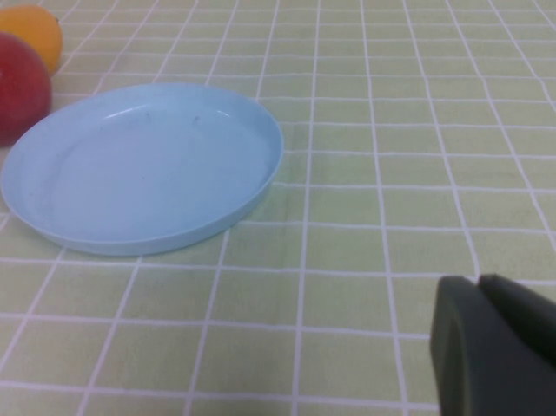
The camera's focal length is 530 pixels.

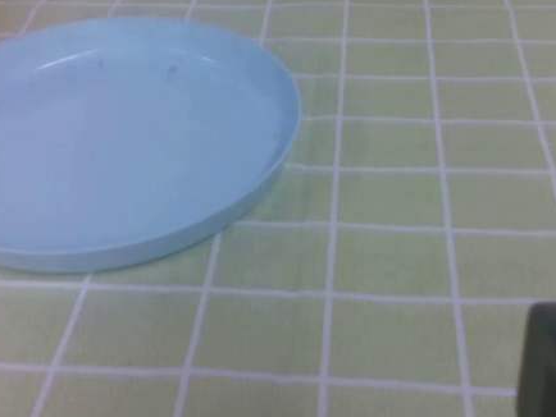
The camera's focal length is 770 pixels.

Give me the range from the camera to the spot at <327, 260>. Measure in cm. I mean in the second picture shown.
32.9 cm
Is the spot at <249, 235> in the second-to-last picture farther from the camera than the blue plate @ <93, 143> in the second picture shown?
No
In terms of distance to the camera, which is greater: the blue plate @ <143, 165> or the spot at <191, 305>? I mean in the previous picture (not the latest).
The blue plate @ <143, 165>
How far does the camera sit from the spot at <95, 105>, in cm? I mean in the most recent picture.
42.5 cm
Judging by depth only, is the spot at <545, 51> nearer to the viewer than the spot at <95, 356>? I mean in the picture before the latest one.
No
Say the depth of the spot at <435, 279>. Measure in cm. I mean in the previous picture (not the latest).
30.7 cm
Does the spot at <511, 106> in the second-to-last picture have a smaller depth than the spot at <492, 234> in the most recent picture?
No
